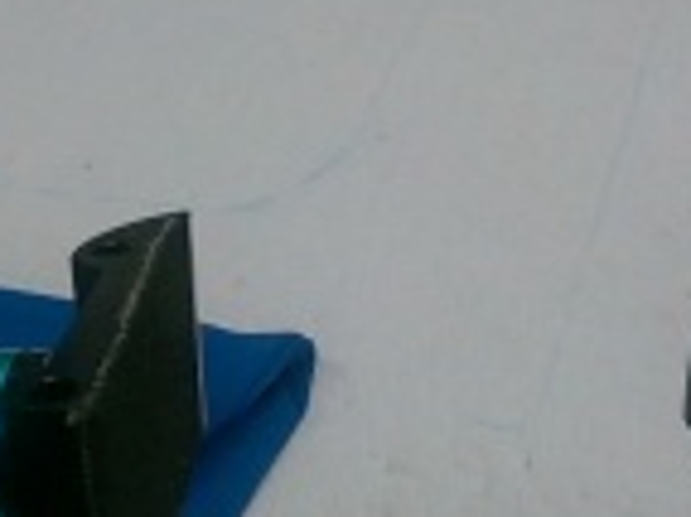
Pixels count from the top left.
> The spot at pixel 688,490 vs the spot at pixel 413,210, which is nearer the lens?
The spot at pixel 688,490
> The spot at pixel 12,364 vs the spot at pixel 258,244, which is nearer the lens?
The spot at pixel 12,364
> The spot at pixel 403,253 vs the spot at pixel 152,369, which is nearer the lens?
The spot at pixel 152,369
